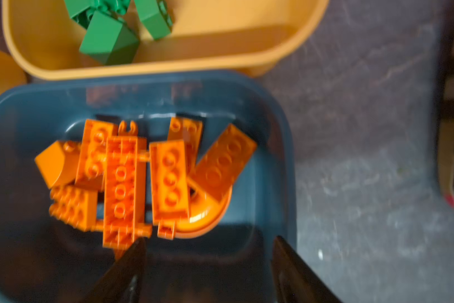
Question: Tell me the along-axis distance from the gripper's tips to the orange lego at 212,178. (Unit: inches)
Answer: 2.5

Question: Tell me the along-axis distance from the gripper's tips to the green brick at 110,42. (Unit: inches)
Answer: 5.0

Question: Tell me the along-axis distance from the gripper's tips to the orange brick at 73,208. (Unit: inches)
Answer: 2.9

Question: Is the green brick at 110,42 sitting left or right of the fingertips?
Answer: left

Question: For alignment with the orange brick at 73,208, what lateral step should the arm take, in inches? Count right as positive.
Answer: -5.1

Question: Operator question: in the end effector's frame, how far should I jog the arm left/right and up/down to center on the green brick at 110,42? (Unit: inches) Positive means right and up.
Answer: (-3.5, 3.5)

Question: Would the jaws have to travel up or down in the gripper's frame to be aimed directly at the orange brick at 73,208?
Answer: down

